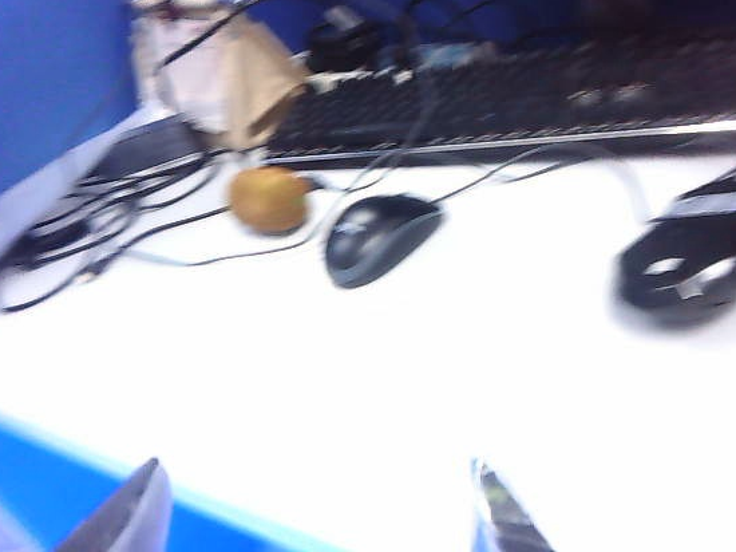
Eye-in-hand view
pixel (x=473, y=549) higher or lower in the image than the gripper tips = Lower
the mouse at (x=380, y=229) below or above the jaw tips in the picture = Above
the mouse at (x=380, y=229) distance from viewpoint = 422 mm
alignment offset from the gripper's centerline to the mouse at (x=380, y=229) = Right 7 mm; down 140 mm
